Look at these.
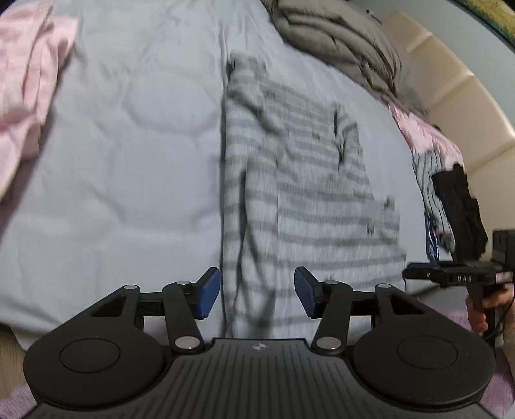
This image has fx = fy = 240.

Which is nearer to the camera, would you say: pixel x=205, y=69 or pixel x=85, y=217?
Pixel x=85, y=217, I think.

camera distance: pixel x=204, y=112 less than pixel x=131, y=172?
no

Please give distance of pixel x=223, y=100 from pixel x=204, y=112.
Straight line: 44 millimetres.

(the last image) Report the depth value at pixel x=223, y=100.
Pixel x=223, y=100 sits about 291 millimetres away.

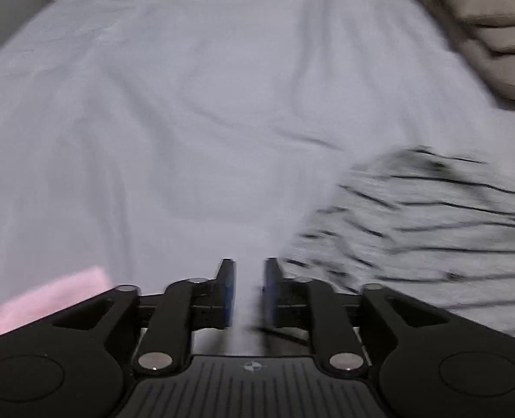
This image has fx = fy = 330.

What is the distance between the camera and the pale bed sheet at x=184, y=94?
About 305 millimetres.

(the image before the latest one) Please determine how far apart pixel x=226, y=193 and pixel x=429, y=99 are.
Just about 1305 millimetres.

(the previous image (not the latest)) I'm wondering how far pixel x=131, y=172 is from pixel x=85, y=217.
I'd say 60 millimetres.

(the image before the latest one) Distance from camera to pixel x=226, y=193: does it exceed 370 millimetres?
no

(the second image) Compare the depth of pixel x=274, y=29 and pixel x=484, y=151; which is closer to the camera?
I'd say pixel x=484, y=151.

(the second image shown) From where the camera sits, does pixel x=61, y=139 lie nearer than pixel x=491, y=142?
yes

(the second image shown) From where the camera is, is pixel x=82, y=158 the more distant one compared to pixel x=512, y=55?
no

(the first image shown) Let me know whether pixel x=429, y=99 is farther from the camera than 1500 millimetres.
no

